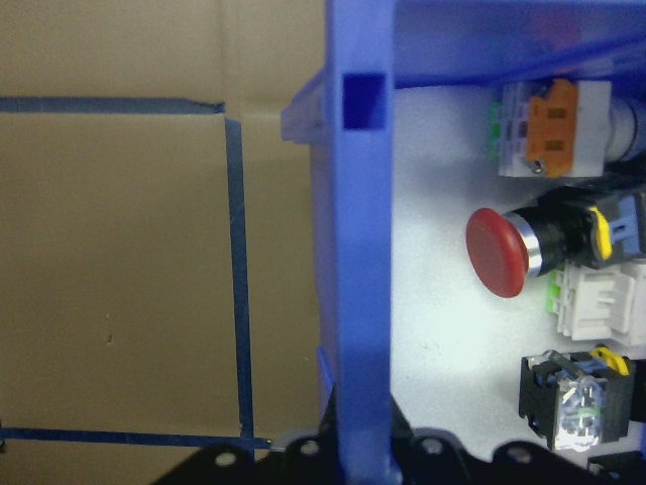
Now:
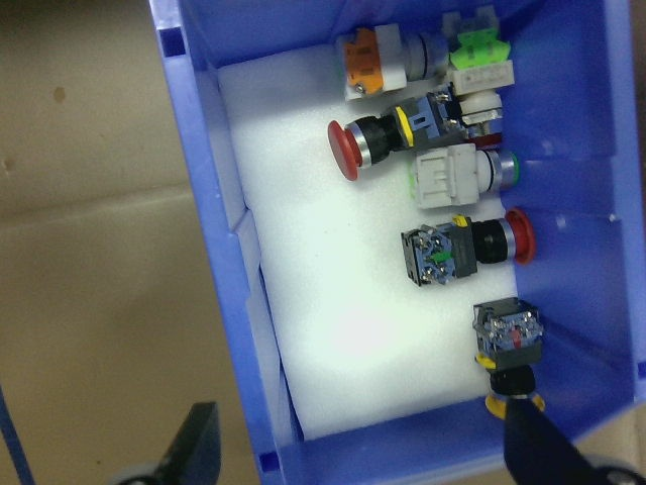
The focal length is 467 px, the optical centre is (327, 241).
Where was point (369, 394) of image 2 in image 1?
out of view
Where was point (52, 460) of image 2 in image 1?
out of view
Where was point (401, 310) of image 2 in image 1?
out of view
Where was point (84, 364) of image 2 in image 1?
out of view
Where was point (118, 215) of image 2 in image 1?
out of view
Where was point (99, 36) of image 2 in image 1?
out of view
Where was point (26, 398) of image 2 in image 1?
out of view
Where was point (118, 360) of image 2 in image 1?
out of view
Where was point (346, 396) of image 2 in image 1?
out of view
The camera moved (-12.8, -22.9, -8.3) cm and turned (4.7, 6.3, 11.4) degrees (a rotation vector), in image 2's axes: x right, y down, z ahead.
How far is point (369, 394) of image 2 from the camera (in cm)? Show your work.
Same point in image 1: out of view, so can't triangulate
Depth by eye: about 34.8 cm
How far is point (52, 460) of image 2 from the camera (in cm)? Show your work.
Same point in image 1: out of view, so can't triangulate
Depth by eye: about 33.3 cm
